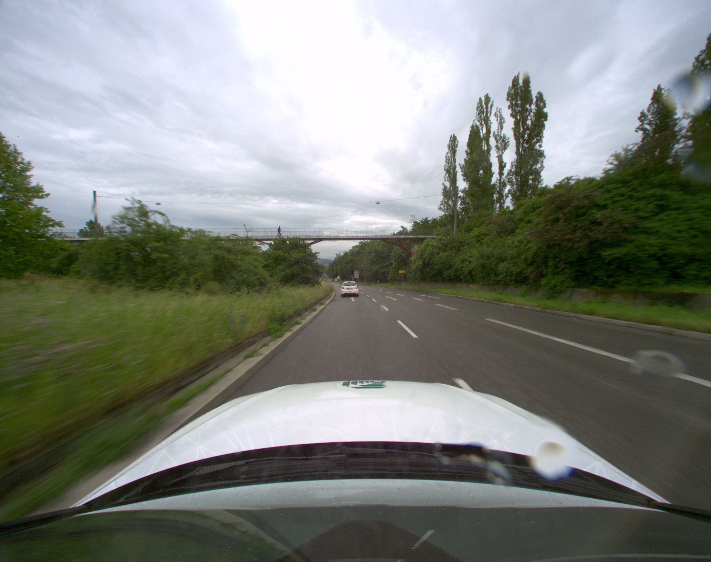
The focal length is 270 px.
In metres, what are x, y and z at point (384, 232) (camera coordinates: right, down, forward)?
(3.70, -7.24, 41.41)

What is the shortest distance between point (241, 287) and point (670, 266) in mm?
16390

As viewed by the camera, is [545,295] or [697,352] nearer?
[697,352]

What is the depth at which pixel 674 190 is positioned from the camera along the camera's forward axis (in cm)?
1068

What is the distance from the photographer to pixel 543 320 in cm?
915

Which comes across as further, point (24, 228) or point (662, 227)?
point (24, 228)

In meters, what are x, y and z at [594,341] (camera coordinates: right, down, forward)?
(5.40, 1.42, 6.13)

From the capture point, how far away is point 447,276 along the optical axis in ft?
93.9

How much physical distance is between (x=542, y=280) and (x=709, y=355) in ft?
31.5

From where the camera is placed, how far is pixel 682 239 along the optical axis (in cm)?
935

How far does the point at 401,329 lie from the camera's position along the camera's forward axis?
816 cm

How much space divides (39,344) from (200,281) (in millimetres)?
7327

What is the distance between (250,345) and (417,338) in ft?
13.2

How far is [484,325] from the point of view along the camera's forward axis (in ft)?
28.0

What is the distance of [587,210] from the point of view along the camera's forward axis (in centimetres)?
1163

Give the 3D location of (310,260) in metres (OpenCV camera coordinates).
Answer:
(-4.35, -1.63, 22.94)

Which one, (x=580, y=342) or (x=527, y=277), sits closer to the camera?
(x=580, y=342)

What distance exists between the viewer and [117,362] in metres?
2.97

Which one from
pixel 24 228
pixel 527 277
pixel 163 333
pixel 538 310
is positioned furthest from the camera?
pixel 24 228

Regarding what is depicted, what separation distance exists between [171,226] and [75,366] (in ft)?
31.7

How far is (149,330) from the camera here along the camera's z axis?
4502 millimetres

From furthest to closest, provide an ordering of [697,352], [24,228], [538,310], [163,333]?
1. [24,228]
2. [538,310]
3. [697,352]
4. [163,333]

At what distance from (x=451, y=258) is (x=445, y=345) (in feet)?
72.5
